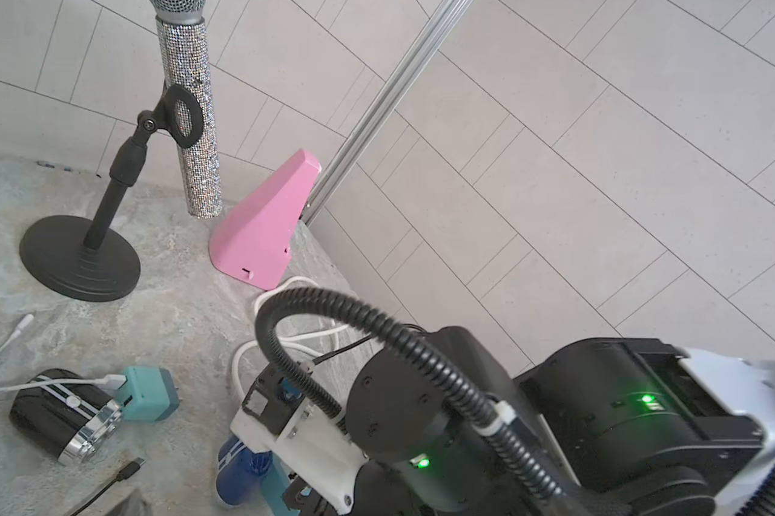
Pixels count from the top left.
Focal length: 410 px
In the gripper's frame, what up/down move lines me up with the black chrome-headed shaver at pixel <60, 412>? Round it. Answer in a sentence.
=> The gripper's vertical error to the black chrome-headed shaver at pixel <60, 412>, expressed in its own frame, is 14 cm down.
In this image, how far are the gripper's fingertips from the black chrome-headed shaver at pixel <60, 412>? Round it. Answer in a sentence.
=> The gap from the gripper tips to the black chrome-headed shaver at pixel <60, 412> is around 32 cm.
